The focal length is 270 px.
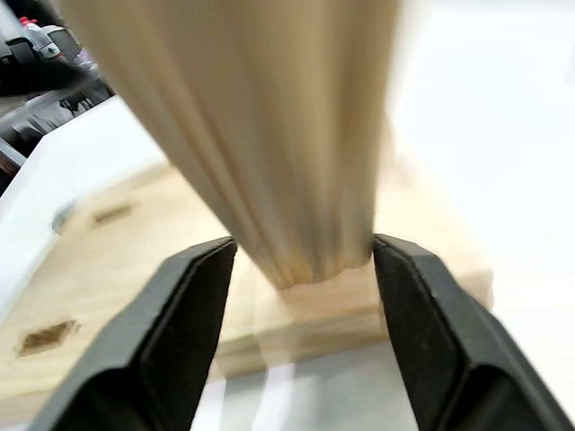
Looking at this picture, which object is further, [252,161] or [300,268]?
[300,268]

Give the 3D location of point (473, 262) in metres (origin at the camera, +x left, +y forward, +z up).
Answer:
(-0.069, 0.108, -0.013)

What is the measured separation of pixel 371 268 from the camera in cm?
10.3

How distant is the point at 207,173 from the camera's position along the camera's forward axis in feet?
0.229

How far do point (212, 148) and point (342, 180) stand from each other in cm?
3.3

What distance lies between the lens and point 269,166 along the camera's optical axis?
0.066m

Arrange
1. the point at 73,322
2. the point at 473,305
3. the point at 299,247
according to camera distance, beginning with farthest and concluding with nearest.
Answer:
the point at 73,322 > the point at 299,247 > the point at 473,305

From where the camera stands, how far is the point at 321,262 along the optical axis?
4.02 inches

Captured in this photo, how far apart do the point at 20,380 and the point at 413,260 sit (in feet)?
0.577

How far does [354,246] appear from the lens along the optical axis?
0.098m

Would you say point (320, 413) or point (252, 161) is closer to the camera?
point (252, 161)

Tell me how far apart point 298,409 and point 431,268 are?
8.8 cm

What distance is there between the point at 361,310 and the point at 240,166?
63mm

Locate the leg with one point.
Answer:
(269, 135)

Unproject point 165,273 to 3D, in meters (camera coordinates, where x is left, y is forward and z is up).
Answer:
(0.032, 0.067, -0.011)

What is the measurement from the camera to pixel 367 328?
99 mm

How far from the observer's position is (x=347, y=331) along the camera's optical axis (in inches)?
3.95

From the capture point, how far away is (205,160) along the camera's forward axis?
0.066 meters
